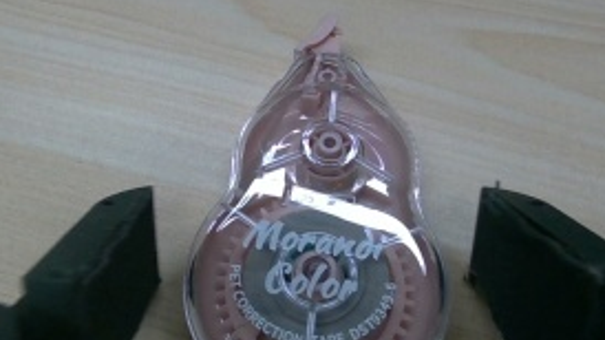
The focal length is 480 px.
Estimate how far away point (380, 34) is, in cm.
14.2
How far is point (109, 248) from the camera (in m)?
0.072
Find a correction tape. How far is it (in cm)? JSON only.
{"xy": [314, 290], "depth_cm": 9.2}
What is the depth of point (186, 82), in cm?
13.6
